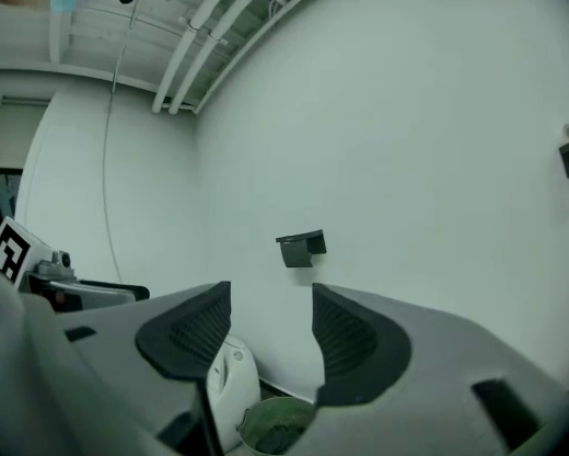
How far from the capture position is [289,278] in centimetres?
81.2

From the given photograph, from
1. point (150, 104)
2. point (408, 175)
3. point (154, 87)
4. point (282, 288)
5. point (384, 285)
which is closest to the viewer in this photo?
point (408, 175)

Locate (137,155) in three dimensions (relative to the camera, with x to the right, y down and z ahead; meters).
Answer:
(-1.285, -0.599, 1.030)

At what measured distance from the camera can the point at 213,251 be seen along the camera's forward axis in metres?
1.276

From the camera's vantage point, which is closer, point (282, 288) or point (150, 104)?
point (282, 288)

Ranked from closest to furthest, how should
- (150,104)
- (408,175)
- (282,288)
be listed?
1. (408,175)
2. (282,288)
3. (150,104)

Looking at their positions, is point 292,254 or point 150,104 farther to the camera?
point 150,104

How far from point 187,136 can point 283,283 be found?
5.686 feet

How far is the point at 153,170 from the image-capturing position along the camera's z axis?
113.9cm

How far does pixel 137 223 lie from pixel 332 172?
1.396m

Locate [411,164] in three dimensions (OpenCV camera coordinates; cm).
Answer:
(42.7, -19.2, 45.3)

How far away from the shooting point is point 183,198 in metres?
1.328

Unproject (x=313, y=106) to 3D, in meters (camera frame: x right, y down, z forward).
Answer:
(0.147, -0.559, 0.647)

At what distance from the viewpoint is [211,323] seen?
3.18 inches

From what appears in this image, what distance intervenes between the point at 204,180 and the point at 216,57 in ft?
4.321

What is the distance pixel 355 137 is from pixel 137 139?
1.731 m

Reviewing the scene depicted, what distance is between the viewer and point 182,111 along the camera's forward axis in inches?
55.15

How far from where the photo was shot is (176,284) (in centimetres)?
116.5

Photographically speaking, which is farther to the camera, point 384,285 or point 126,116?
point 126,116

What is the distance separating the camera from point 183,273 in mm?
1221

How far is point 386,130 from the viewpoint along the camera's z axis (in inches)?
18.96

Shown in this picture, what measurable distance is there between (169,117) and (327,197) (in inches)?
72.90

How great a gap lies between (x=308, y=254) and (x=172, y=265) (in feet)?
3.757
